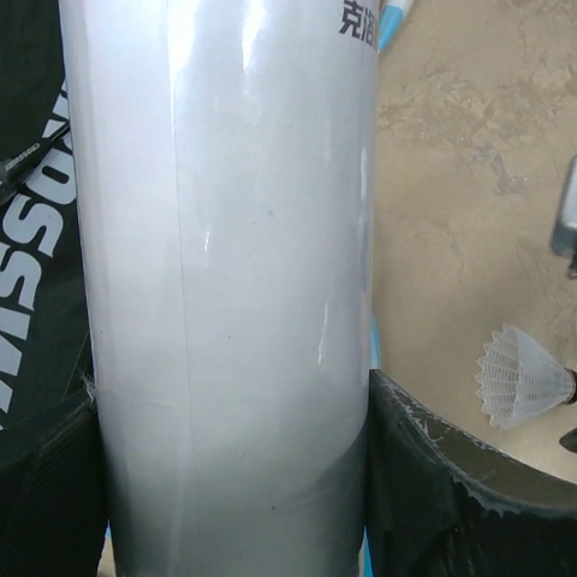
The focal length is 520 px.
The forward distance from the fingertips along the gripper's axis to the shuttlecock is 5 inches.
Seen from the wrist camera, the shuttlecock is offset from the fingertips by 7 inches to the right.
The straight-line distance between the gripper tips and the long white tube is 3 inches.
